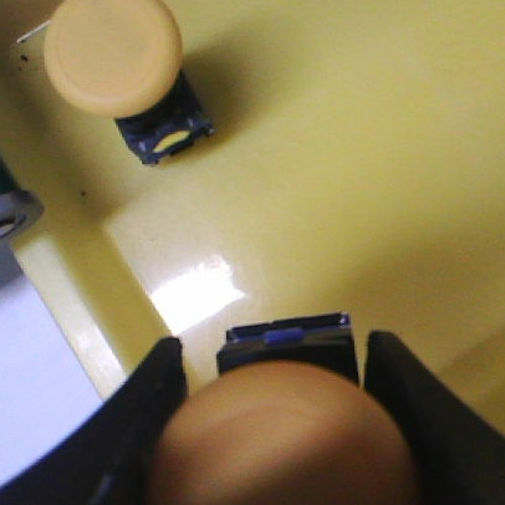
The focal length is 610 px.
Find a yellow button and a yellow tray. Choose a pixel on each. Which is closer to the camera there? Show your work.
Yellow button: at (112, 37), depth ≈ 17.5 cm
Yellow tray: at (439, 161), depth ≈ 24.7 cm
Comparison: 17.5 < 24.7
Closer to the camera: yellow button
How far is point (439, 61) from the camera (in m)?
0.251
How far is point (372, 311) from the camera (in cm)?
24.2
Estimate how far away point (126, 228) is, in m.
0.247
